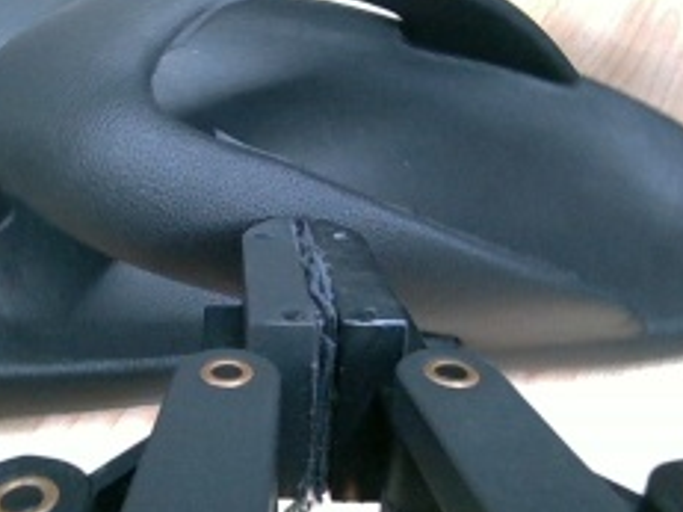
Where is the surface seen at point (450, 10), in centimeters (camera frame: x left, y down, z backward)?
(-2.6, -6.0, -16.2)

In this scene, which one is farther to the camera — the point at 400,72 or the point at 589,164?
the point at 589,164

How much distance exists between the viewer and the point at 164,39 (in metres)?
0.100

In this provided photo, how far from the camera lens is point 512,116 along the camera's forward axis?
187mm

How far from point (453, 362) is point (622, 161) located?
14.6 cm

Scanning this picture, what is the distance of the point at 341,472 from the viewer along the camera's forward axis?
8.5 centimetres

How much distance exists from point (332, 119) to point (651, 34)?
189 millimetres

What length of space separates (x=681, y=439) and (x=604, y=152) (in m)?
0.088

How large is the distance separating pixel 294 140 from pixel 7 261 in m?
0.073

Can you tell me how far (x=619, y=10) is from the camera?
287 mm

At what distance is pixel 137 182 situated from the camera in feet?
0.306

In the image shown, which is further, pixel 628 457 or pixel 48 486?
pixel 628 457

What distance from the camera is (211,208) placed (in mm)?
97

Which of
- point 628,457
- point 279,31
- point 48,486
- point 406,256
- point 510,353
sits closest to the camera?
point 48,486

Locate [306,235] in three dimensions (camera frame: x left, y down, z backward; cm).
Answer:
(0.6, -0.3, -9.9)

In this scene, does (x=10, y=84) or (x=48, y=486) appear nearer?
(x=48, y=486)

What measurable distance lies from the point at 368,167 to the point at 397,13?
3.7 cm

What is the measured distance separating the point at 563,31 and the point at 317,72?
145 millimetres

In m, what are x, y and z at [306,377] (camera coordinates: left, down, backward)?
(0.005, 0.015, -0.078)

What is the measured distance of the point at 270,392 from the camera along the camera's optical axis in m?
0.068

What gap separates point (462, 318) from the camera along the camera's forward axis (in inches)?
5.27

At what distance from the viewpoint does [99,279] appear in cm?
12.9

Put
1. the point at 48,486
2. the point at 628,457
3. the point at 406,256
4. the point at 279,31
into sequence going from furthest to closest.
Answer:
1. the point at 628,457
2. the point at 279,31
3. the point at 406,256
4. the point at 48,486
